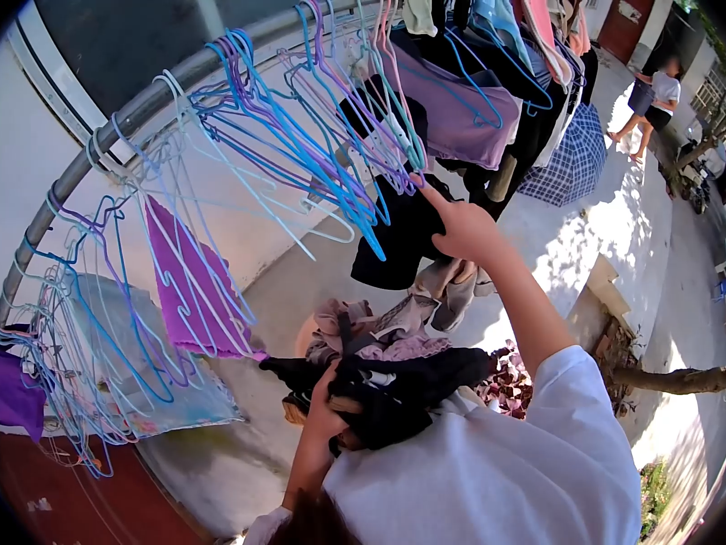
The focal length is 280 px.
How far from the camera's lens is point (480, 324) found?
1.300 meters

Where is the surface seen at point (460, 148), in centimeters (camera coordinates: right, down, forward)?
(21.0, -26.5, 52.9)

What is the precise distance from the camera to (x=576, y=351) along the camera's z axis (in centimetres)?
28.3

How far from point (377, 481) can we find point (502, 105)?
22.85 inches

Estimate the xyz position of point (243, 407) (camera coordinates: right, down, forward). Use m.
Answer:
(-0.612, 0.695, 1.221)

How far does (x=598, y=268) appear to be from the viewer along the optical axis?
1.560 meters

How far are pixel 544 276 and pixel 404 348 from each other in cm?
132.7

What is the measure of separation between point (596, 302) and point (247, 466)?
2.616 metres

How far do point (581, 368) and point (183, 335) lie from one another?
50.8 centimetres

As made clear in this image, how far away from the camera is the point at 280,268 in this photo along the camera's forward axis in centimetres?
143.5

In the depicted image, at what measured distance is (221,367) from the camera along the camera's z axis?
4.251 feet

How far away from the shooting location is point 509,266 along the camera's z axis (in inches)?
12.25

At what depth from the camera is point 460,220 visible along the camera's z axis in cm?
34.6

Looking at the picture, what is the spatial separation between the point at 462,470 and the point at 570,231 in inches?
69.75

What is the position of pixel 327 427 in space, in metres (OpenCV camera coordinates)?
(-0.046, 0.207, 0.330)

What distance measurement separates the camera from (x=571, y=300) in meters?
1.309

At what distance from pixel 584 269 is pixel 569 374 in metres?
1.556

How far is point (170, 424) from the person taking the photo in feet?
1.111
